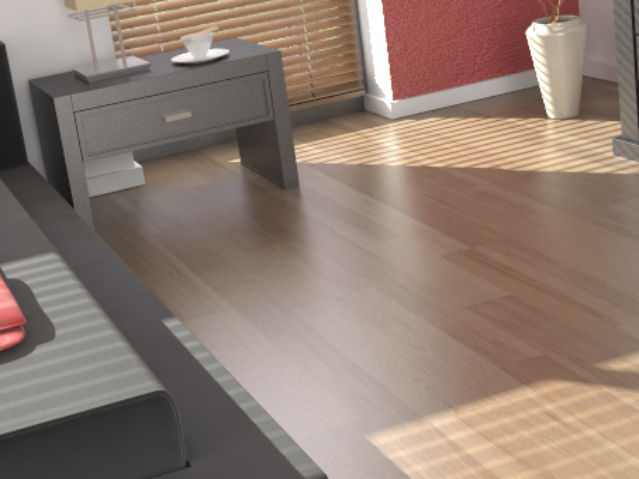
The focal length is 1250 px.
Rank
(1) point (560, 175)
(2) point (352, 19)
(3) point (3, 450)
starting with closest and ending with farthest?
1. (3) point (3, 450)
2. (1) point (560, 175)
3. (2) point (352, 19)

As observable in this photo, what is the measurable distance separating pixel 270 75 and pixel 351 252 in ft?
2.54

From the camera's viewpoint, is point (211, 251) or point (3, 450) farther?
point (211, 251)

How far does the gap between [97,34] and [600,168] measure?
5.24ft

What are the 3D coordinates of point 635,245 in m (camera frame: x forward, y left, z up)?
(2.99, -0.74, -0.01)

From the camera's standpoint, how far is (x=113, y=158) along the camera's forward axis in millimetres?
4044

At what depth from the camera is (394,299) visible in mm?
2857

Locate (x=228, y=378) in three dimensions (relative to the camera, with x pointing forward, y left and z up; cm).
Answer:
(210, 15, -23)

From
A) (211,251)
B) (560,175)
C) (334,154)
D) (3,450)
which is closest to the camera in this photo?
(3,450)

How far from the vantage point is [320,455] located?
220 centimetres

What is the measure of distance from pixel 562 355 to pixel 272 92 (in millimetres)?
1548

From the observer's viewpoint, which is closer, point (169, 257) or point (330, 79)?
point (169, 257)

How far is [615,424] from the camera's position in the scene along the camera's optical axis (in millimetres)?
2189

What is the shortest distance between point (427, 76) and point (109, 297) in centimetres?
227

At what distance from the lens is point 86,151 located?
3.55 m

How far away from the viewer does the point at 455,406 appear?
2.32m

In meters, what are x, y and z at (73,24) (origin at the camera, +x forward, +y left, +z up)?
(3.89, 0.78, 0.68)

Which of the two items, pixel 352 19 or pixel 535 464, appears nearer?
pixel 535 464

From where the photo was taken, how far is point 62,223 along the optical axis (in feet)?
10.2

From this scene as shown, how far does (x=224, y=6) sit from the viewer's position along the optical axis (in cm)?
435

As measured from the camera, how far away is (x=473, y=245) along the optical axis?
3.13 metres

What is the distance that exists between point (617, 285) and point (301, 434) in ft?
2.87

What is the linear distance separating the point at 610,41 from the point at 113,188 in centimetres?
189
